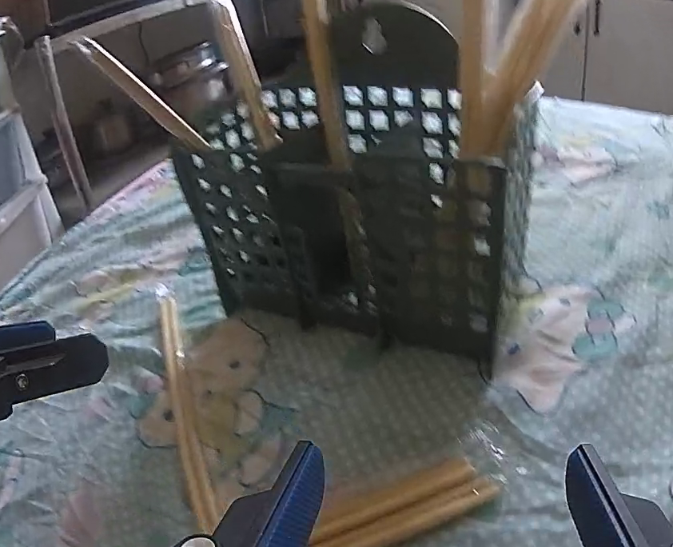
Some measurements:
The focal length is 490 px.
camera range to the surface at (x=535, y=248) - 11.7 in
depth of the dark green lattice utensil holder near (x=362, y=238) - 8.7 in
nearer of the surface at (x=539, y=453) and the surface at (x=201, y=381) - the surface at (x=539, y=453)
